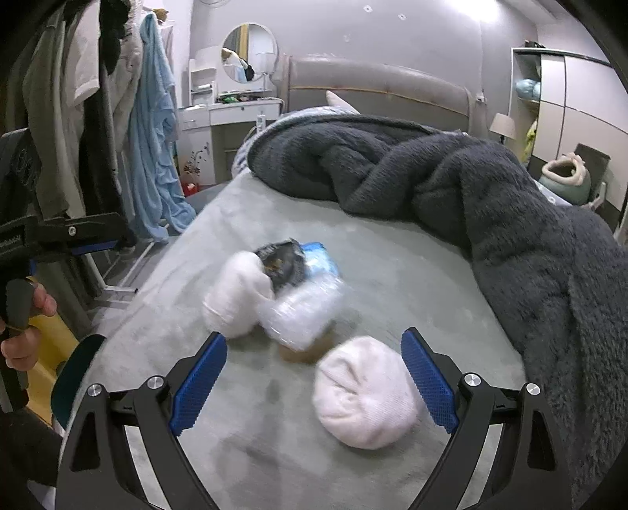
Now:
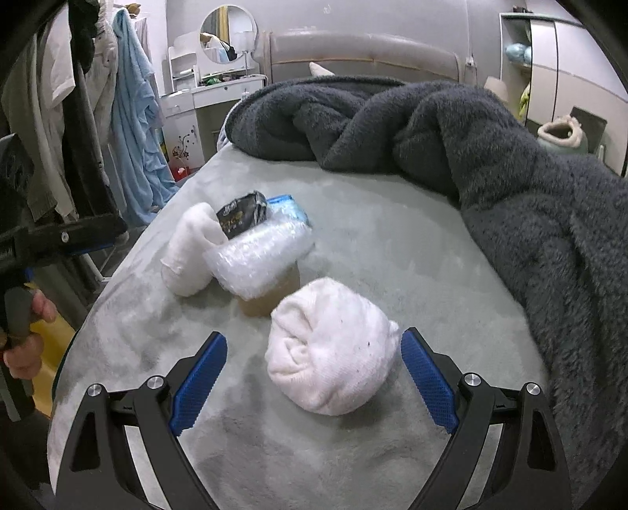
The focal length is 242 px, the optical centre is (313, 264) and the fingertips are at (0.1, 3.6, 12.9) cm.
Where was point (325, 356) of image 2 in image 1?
[375, 405]
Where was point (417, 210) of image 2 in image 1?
[433, 263]
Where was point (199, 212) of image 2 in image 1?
[248, 263]
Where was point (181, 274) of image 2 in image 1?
[232, 323]
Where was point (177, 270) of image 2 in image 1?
[227, 319]
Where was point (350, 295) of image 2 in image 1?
[393, 355]
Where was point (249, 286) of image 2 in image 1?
[301, 342]
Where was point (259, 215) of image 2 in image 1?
[299, 266]
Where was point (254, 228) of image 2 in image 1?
[302, 285]
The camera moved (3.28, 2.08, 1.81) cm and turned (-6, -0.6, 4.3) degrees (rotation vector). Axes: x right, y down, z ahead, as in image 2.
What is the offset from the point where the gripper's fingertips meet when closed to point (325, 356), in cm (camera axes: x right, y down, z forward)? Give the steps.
Same point in image 1: (375, 405)
Lens distortion: too large to triangulate
Depth by eye ≈ 9.4 cm
Right of the camera ≈ 0.5 cm
Down from the camera ≈ 3.8 cm
Offset = (right, down, depth) - fingertips = (0.5, 3.8, 9.4) - (0.1, 3.6, 12.9) = (0.4, 0.2, -3.5) cm
Would the fingertips close on that exact spot? maybe
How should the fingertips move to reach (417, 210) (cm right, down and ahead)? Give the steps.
Same point in image 1: (433, 263)
Lens distortion: too large to triangulate
Depth by eye ≈ 26.1 cm
Right of the camera ≈ 12.2 cm
Down from the camera ≈ -6.3 cm
Offset = (right, down, depth) - fingertips = (12.2, -6.3, 26.1) - (0.1, 3.6, 12.9) = (12.1, -9.9, 13.2) cm
Would the fingertips close on that exact spot? no
